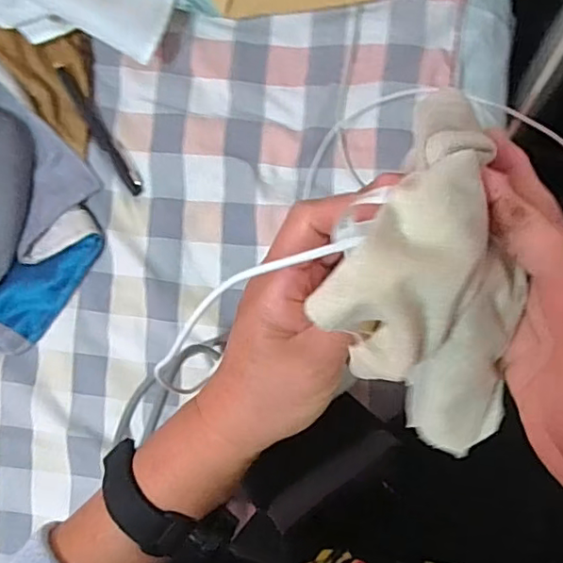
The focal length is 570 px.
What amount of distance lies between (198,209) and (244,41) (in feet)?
0.525

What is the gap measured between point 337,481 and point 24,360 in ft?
1.065

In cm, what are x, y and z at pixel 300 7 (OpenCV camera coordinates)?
(1.8, -24.4, 56.0)

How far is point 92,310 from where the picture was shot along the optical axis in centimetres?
54.7

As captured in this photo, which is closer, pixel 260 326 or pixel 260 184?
pixel 260 326

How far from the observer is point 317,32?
1.831 ft

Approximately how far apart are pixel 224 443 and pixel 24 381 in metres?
0.342

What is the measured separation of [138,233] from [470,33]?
0.355 m

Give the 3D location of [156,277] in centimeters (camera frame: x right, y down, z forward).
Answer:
(-11.6, 0.0, 54.1)

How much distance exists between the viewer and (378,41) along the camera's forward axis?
0.544 metres

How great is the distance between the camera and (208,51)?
1.864 ft

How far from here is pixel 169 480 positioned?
274 mm

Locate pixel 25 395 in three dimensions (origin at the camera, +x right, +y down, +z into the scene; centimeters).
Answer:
(-23.9, 11.0, 53.3)

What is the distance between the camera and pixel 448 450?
10.85 inches

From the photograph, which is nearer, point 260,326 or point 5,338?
point 260,326

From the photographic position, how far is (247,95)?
22.01 inches

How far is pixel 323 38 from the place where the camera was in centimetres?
55.6

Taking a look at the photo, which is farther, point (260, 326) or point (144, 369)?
point (144, 369)

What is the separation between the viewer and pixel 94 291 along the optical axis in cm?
55.0

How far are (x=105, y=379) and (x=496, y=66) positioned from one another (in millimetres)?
470

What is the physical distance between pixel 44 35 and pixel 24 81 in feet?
0.147
